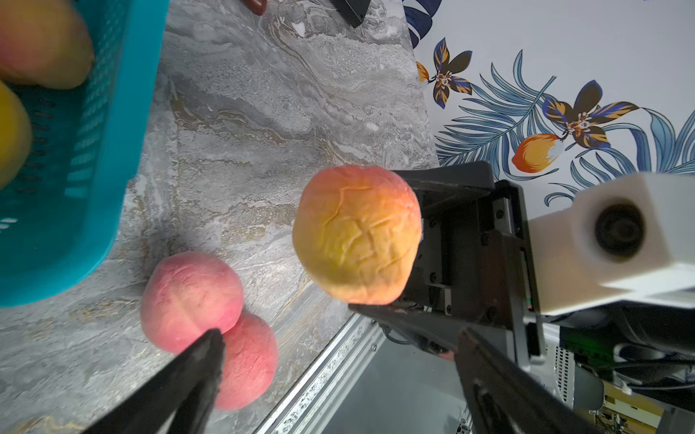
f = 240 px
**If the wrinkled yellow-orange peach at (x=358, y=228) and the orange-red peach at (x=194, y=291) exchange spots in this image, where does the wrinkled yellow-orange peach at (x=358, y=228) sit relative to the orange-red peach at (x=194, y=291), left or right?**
Left

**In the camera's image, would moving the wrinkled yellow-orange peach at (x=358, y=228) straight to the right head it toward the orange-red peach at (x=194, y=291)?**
No

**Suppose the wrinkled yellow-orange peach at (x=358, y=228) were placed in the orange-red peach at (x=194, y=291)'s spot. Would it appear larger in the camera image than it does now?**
No

